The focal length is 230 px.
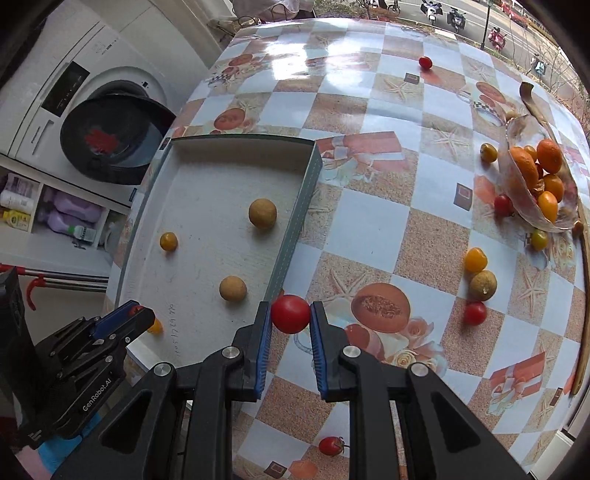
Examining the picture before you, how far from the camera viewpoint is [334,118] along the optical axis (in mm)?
220

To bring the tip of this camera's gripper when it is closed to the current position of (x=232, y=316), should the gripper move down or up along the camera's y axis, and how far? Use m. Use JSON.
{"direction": "down", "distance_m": 0.027}

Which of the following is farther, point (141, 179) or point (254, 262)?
point (141, 179)

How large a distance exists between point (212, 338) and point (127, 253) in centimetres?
16.0

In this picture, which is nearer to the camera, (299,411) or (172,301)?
(299,411)

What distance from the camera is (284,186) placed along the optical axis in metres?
0.22

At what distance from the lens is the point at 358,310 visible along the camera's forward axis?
18.2cm

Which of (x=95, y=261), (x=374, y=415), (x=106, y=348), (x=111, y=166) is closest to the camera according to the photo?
(x=374, y=415)

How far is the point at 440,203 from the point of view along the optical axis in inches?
6.78

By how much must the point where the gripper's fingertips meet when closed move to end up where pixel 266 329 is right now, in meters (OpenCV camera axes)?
(-0.011, -0.002, -0.033)

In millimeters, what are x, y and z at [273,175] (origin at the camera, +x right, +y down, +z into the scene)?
(-17, -79, 226)

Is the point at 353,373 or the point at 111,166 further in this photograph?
the point at 111,166

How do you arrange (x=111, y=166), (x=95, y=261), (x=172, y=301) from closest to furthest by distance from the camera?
(x=172, y=301), (x=111, y=166), (x=95, y=261)

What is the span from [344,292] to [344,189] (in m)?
0.09

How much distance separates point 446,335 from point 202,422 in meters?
0.19

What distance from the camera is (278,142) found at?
20.4 centimetres

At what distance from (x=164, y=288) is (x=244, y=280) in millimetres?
116

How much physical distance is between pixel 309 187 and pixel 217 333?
0.17 m

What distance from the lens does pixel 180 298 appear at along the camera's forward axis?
235 mm

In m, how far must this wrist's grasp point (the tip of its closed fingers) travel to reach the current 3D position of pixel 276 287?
0.06

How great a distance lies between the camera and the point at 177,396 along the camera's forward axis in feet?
0.20

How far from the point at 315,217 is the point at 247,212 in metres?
0.07

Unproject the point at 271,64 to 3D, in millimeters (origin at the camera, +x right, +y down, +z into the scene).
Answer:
(-28, -302, 272)

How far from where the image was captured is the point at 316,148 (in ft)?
0.61

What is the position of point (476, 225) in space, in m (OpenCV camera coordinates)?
(0.175, -0.025, 0.157)

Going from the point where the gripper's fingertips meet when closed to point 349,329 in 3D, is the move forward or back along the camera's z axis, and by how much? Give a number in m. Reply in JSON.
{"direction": "forward", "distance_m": 0.052}

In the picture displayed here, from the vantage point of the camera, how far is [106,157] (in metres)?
0.55
